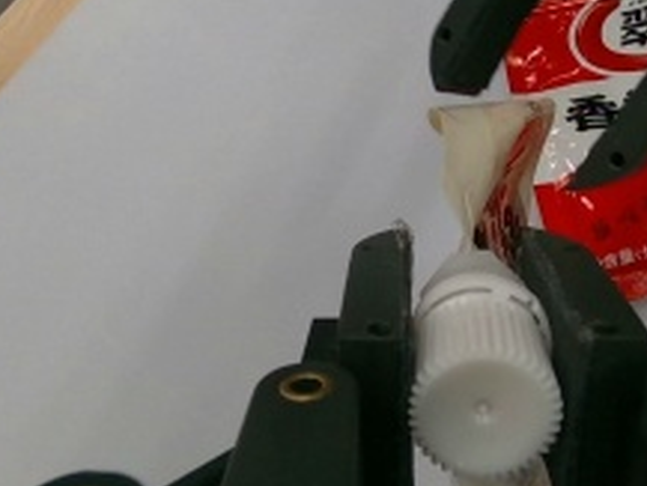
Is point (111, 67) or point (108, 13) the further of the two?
point (108, 13)

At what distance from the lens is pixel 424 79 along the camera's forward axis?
340 millimetres

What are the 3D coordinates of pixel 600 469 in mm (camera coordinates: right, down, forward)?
(35, 28, 77)

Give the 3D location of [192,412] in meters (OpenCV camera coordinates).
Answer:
(-0.055, 0.073, 0.286)

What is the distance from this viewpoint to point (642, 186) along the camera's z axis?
0.833 ft

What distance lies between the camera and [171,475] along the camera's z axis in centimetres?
27.6

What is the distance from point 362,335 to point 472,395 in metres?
0.02

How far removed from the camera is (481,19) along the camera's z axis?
14.2cm

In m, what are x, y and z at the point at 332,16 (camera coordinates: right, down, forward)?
(0.006, -0.133, 0.382)

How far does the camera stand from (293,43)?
380 millimetres

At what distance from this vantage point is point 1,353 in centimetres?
33.2

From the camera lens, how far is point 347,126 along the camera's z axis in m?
0.34

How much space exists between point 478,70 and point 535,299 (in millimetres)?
78

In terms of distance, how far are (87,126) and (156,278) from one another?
0.394ft

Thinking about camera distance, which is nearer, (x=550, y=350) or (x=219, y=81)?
(x=550, y=350)

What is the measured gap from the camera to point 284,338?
0.29 metres

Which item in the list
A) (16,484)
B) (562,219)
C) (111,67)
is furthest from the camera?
(111,67)

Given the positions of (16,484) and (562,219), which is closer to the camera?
(562,219)

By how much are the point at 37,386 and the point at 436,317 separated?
0.28 m

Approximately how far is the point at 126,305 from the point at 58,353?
0.04 m

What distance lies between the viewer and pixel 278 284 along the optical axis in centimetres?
30.5

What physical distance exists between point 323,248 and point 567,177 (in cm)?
11.7

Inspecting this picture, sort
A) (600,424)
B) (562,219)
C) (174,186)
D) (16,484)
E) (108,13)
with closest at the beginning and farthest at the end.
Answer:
(600,424), (562,219), (16,484), (174,186), (108,13)
